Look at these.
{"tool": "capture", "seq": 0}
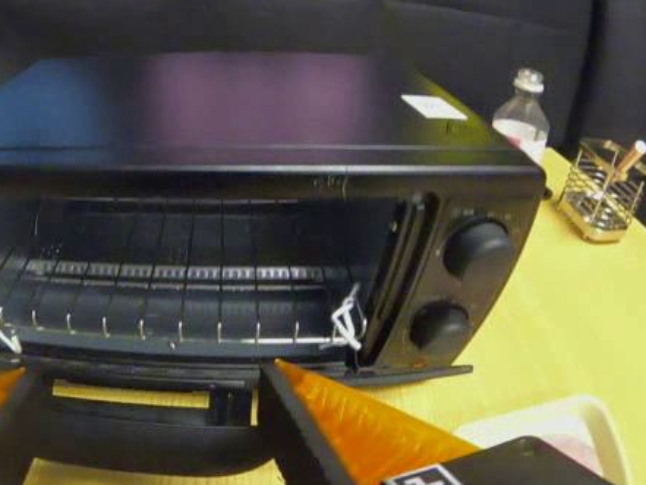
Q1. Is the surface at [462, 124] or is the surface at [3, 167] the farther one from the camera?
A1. surface at [462, 124]

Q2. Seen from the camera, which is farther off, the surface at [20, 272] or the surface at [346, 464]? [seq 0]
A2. surface at [20, 272]

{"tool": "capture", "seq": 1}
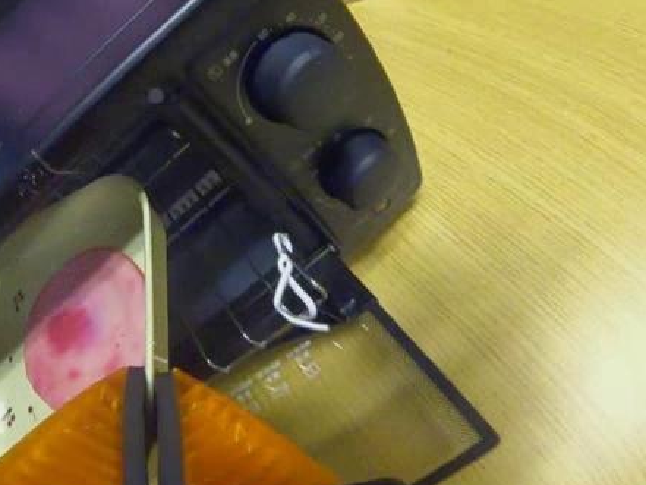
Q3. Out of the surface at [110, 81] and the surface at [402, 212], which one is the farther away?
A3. surface at [402, 212]

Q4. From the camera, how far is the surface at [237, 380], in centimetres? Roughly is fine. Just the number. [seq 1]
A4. 29

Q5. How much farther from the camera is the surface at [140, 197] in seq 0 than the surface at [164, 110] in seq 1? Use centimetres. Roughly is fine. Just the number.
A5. 5

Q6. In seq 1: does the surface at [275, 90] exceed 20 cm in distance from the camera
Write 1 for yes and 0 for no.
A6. 0

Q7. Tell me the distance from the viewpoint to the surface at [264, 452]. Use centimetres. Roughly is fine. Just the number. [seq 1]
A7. 10

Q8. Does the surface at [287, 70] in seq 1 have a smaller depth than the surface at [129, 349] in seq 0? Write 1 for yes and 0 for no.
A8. 1

